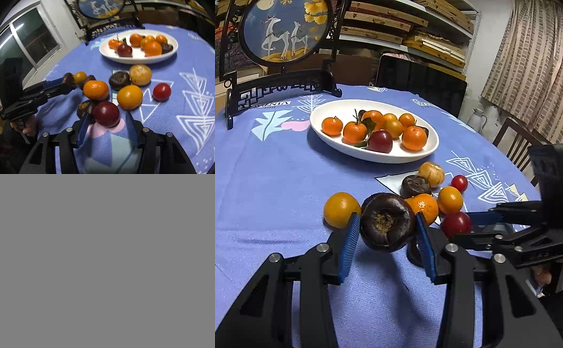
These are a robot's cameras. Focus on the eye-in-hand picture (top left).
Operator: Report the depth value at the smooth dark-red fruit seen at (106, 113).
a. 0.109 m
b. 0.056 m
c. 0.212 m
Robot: a. 0.109 m
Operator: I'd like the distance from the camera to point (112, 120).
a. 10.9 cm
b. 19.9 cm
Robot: a. 10.9 cm
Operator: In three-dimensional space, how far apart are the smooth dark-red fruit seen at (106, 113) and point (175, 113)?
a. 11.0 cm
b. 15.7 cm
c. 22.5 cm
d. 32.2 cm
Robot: a. 11.0 cm
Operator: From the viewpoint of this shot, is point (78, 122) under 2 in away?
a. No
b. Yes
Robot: a. No
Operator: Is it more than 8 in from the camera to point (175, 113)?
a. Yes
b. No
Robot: b. No
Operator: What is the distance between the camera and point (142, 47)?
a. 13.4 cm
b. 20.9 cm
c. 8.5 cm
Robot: b. 20.9 cm
